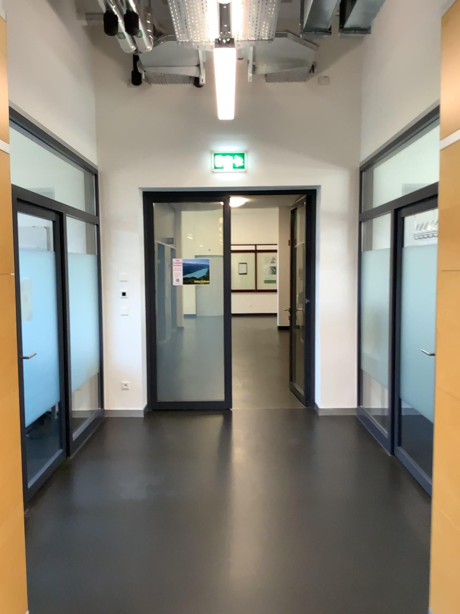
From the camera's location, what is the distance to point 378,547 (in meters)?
2.88

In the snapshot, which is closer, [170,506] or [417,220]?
[170,506]

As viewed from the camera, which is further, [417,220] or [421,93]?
[417,220]

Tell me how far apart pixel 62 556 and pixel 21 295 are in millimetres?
1751

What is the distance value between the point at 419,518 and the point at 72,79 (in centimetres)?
442

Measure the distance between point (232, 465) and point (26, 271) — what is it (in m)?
2.18

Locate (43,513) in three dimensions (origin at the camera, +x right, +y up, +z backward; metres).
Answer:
(-1.22, -1.40, -3.33)

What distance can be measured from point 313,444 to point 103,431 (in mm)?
2030

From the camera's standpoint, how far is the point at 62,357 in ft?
13.7

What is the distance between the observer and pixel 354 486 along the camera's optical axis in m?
3.65

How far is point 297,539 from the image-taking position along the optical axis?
2.97m

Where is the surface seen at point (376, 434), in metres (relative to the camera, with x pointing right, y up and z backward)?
(1.34, -1.22, -4.63)

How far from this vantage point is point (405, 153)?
12.9 feet

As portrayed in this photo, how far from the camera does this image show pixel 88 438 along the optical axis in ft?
15.5

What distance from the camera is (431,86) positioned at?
11.1 ft

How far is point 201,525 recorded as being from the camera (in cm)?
315

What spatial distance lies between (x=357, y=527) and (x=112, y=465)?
6.57 feet

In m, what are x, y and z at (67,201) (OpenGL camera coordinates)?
(-1.35, 0.83, -4.25)

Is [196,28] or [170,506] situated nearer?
[170,506]

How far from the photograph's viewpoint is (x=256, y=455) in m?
4.24

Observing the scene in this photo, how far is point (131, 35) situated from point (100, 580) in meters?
3.68
